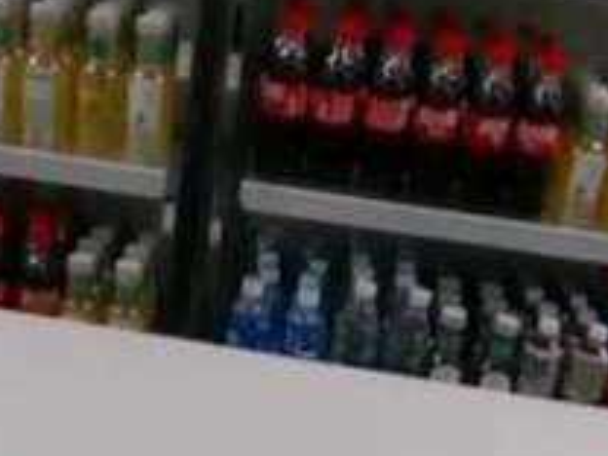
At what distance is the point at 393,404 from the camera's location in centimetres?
62.1

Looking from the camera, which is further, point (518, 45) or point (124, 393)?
point (518, 45)

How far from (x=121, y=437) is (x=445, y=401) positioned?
8.85 inches

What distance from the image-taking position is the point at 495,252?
5.320 feet

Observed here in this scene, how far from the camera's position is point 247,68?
4.382ft

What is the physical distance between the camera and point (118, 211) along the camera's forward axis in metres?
1.578

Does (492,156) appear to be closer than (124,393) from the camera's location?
No

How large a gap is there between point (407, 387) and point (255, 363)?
0.345 feet

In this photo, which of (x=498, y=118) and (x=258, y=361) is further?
(x=498, y=118)

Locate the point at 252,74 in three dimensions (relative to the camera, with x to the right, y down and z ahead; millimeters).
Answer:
(-70, -207, 1348)

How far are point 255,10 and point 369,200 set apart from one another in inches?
11.71

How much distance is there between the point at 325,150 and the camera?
54.49 inches

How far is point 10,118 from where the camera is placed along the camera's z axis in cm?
136.8

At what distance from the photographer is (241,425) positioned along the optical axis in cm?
56.6

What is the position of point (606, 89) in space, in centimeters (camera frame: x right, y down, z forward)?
(43.2, -19.5, 139.0)

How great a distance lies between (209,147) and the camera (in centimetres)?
127.2

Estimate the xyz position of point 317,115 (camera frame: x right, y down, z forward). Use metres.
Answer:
(0.019, -0.153, 1.359)

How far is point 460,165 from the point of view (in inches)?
54.55

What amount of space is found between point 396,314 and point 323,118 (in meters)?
0.303

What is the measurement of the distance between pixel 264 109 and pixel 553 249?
45.3 cm

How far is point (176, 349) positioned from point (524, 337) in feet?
2.900
